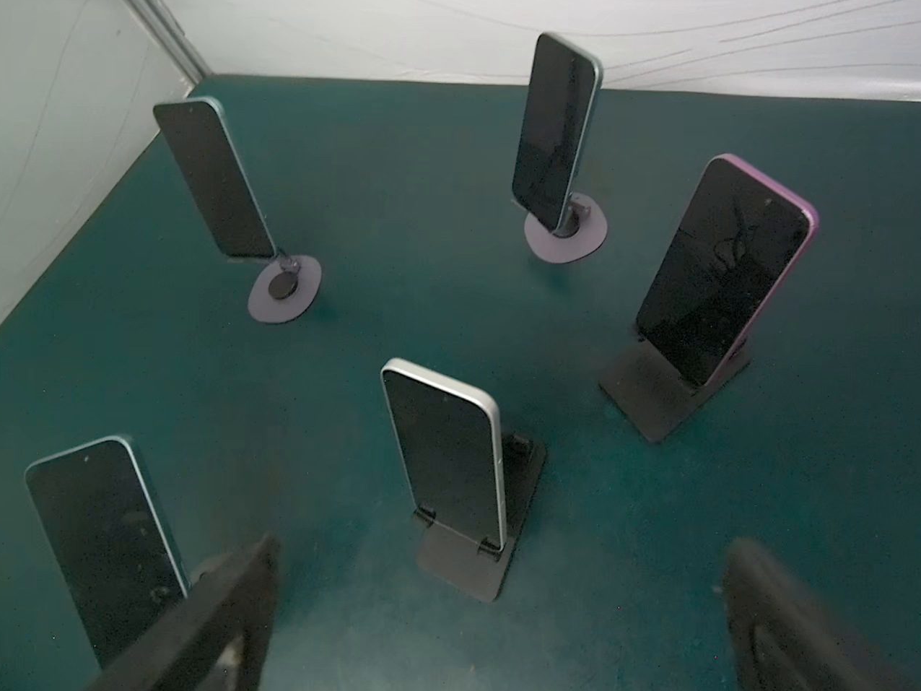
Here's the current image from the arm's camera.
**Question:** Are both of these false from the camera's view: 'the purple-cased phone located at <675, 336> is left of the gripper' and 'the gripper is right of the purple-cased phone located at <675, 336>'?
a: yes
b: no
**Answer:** a

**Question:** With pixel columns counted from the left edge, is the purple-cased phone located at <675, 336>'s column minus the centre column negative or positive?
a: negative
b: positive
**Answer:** b

